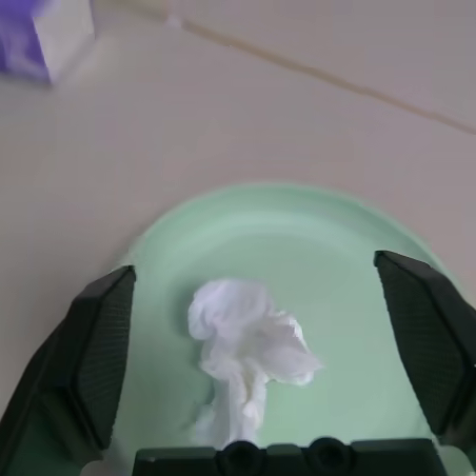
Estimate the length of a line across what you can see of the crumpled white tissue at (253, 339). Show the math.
Actual span ≈ 7.3 cm
Opposite edges: (249, 280), (260, 426)
Span in the image = sqrt((260 - 249)^2 + (426 - 280)^2) = 146 px
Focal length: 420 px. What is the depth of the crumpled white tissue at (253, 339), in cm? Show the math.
Distance = focal length * actual span / span in the image = 420 * 7.3 / 146 = 21.0 cm
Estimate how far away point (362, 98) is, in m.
0.348
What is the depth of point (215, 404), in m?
0.196
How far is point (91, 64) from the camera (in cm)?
34.7
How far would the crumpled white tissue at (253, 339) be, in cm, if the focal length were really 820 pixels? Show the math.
Distance = focal length * actual span / span in the image = 820 * 7.3 / 146 = 41.0 cm
